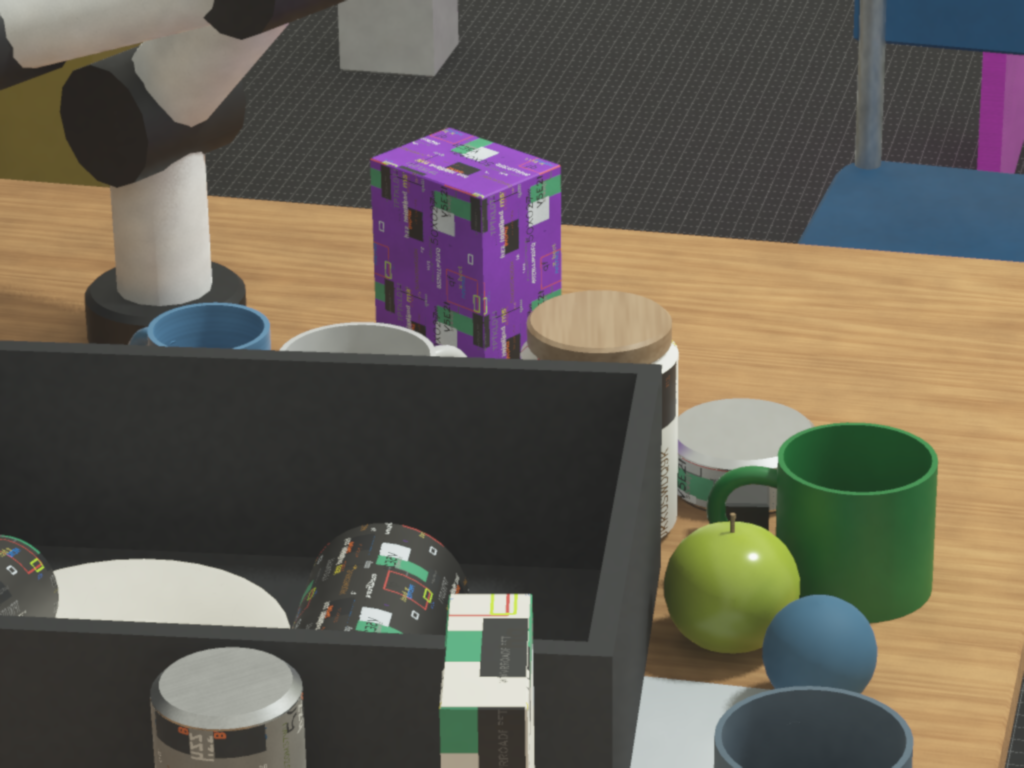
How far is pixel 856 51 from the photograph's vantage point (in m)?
5.236

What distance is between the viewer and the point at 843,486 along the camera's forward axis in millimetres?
1786

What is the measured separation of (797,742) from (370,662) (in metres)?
0.193

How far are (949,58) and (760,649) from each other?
3.594 meters

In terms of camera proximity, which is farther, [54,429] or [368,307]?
[368,307]

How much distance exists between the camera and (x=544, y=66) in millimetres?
5194

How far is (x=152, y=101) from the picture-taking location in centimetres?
194.6

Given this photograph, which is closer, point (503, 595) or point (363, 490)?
point (503, 595)

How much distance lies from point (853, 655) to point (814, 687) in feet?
0.508

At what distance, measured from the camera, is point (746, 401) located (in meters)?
1.889

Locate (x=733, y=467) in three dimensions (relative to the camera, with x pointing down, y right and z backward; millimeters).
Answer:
(46, 121, -1823)

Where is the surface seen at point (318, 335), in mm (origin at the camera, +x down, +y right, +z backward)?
(-27, -107, -1842)

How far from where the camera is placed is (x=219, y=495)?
1787 millimetres

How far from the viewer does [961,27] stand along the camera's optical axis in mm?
3497

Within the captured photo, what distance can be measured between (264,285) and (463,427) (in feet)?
1.340

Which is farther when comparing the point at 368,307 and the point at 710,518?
the point at 368,307

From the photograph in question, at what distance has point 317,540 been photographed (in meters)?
1.792
